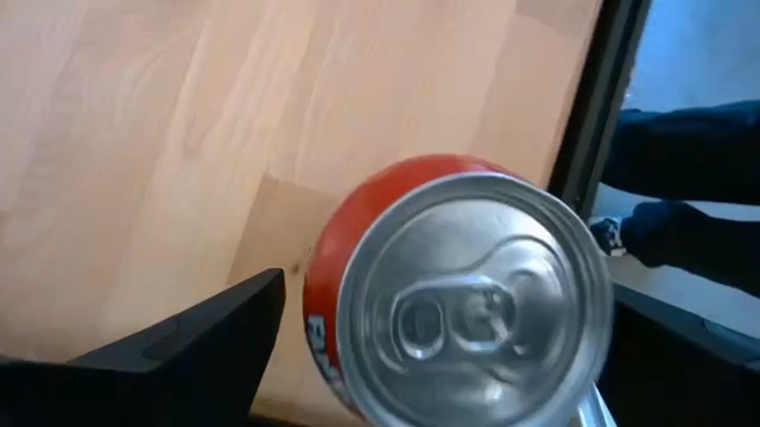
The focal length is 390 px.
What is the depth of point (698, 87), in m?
1.172
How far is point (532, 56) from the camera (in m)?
0.211
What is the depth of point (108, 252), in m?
0.173
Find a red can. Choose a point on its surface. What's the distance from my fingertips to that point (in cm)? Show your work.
Where the fingertips would meet: at (419, 284), depth ≈ 11.0 cm
Red can: at (457, 320), depth ≈ 7.7 cm
Forward = object depth - fingertip depth = 7.7 - 11.0 = -3.3 cm
Right of the fingertips ≈ 0.5 cm
Down from the fingertips ≈ 0.2 cm
Distance = sqrt(forward^2 + right^2 + down^2) = sqrt((-3.3)^2 + 0.5^2 + 0.2^2) = 3.3 cm
